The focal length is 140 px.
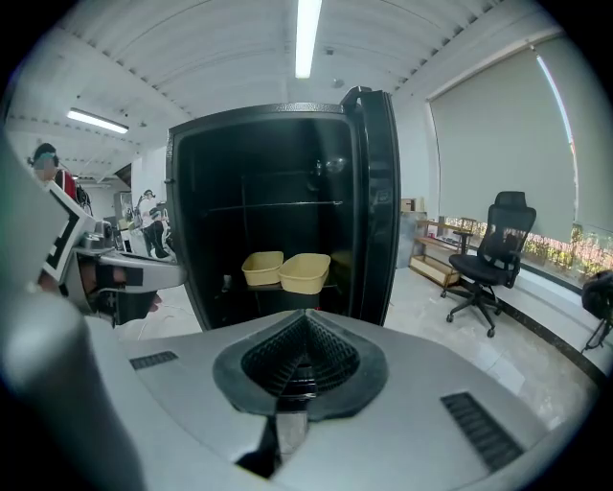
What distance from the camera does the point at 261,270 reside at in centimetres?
34.0

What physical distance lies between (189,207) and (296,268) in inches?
11.66

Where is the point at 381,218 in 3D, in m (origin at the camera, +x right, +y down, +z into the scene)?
(0.102, -0.036, 0.186)

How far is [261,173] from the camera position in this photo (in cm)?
40.2

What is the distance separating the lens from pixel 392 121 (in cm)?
13.9

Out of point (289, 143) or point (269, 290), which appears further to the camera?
point (269, 290)

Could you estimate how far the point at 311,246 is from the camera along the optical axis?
0.502 metres

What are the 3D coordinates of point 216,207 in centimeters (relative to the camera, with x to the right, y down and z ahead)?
(-22.5, -9.1, 32.0)

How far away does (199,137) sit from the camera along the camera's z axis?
17.6 centimetres

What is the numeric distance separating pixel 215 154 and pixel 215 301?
323 millimetres

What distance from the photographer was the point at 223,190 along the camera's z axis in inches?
13.61

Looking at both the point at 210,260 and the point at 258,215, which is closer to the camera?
the point at 210,260

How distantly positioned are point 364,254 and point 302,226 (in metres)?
0.296

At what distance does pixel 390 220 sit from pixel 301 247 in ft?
1.158

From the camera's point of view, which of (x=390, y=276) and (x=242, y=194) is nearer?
(x=390, y=276)

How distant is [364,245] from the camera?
0.219 meters

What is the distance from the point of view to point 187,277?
22.6 centimetres
